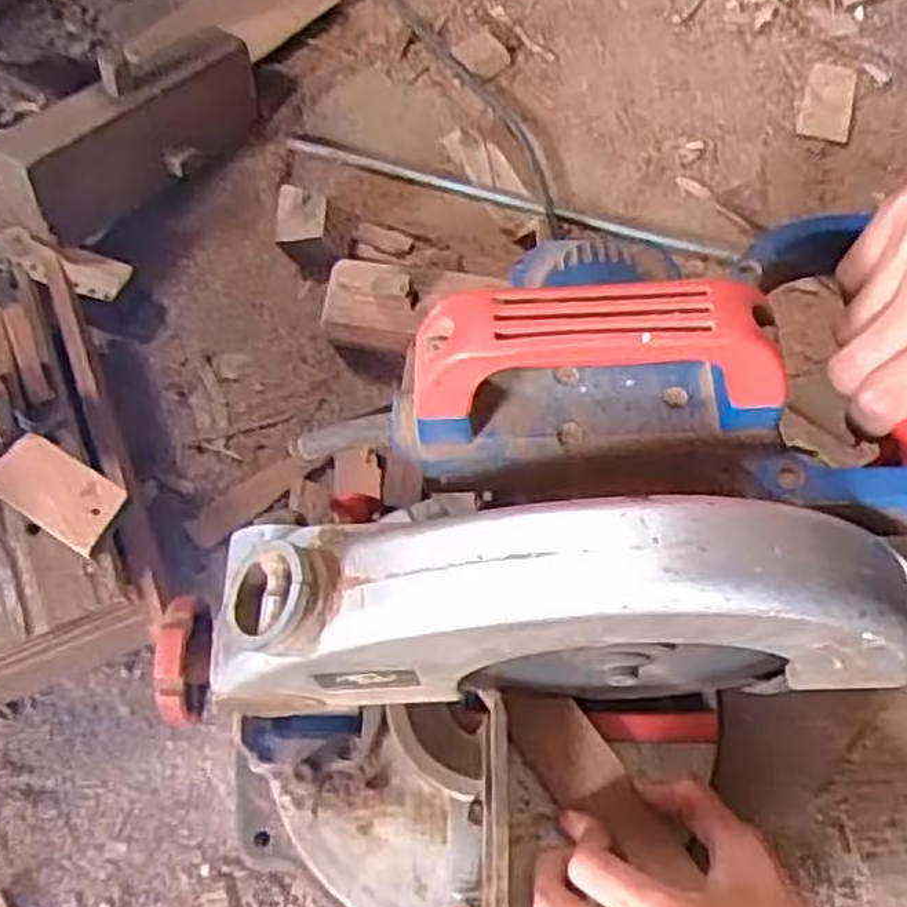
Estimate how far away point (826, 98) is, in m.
0.717
